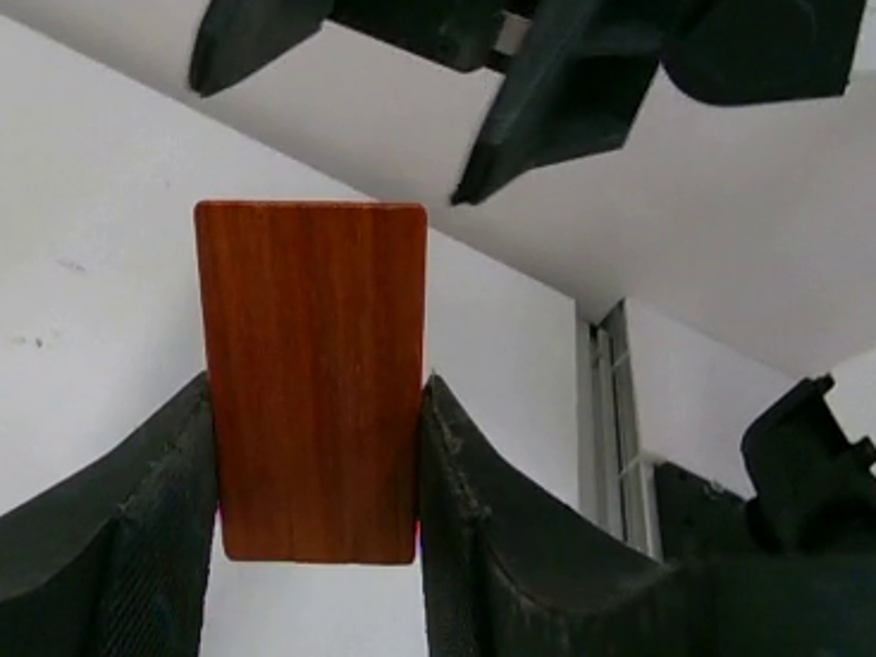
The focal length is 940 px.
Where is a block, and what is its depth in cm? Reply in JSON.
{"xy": [313, 290], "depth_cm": 12.3}
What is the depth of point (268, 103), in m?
0.73
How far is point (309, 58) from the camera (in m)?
0.71
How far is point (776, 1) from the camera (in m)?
0.27
